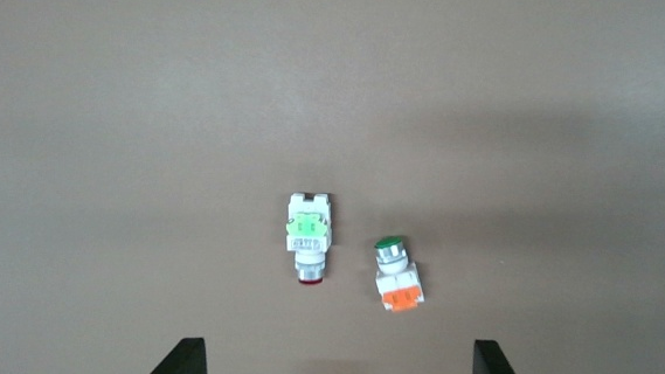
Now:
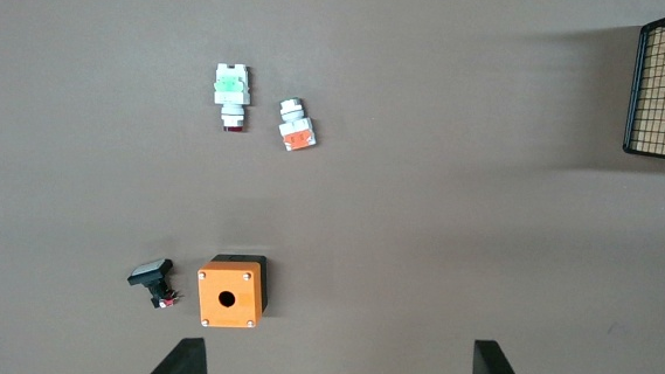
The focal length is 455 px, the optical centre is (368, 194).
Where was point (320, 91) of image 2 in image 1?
[429, 227]
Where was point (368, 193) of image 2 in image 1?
hidden
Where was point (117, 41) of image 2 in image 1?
[156, 161]
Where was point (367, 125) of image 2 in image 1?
[493, 271]
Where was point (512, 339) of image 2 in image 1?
out of view
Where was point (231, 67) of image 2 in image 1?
[309, 198]
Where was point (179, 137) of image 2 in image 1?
[238, 283]
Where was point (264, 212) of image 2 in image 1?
out of view
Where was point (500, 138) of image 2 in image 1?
out of view
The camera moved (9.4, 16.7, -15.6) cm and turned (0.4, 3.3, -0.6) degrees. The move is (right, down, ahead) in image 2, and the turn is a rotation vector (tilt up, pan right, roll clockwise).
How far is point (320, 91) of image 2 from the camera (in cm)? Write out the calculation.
In image 1: (429, 227)
Lens distortion: small
With the camera's turn undone = (429, 227) rotated by (-0.4, -3.3, 0.6) degrees = (402, 230)
Shift in y = 230 − 91 = 139 px
Pixels from centre = 230 − 194 = 36 px
Depth = (focal length × move down − pixels from centre × move ahead) ÷ shift = (455 × 16.7 − 36 × (-15.6)) ÷ 139 = (7598.5 − (-561.6)) ÷ 139 = 8160.1 ÷ 139 = 58.7 cm
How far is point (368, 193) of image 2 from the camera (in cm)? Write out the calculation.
In image 1: hidden, so can't triangulate
Estimated depth ≈ 60.6 cm
